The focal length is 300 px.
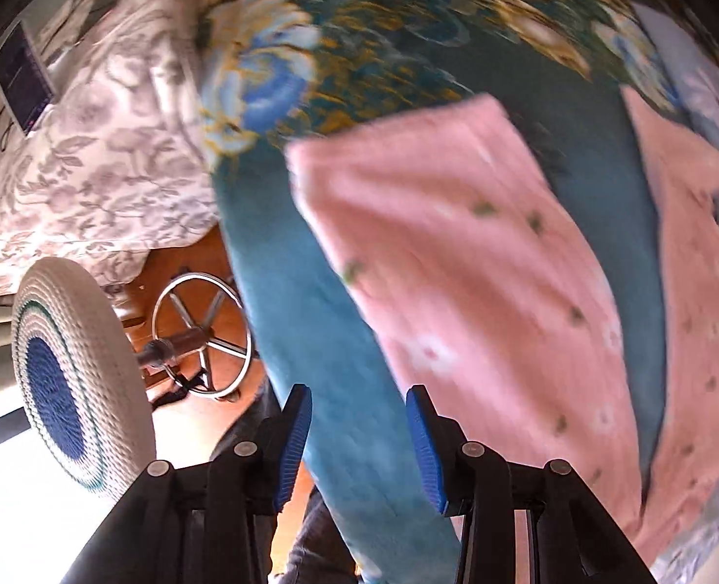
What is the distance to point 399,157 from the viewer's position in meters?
0.210

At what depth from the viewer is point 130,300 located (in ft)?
2.390

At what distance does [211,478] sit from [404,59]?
32.7cm

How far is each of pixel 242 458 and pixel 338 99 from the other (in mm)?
267

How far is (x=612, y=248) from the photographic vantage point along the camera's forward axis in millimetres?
204

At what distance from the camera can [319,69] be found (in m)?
0.225

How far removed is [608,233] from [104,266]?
96.0 centimetres

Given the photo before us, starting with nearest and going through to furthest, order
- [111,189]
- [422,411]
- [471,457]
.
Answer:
1. [471,457]
2. [422,411]
3. [111,189]

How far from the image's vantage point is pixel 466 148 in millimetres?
207

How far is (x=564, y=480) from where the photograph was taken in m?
0.056

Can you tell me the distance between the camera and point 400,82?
22.3 cm

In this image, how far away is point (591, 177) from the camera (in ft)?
0.674

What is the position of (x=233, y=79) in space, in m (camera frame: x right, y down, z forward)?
(-0.125, -0.218, 0.230)

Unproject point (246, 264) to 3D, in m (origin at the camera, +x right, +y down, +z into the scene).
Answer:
(-0.098, -0.025, 0.249)

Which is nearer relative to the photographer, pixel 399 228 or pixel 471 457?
pixel 471 457

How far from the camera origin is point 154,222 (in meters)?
0.479

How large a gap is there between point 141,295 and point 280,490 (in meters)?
0.913

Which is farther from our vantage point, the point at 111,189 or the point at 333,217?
the point at 111,189

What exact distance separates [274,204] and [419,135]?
13.2 centimetres

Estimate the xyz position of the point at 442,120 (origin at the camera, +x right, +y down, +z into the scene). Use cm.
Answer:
(6.6, -14.1, 21.0)

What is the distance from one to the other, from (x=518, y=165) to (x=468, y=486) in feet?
0.761

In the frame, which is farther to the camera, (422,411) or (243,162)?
(243,162)

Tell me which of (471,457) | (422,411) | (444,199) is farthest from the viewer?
(444,199)
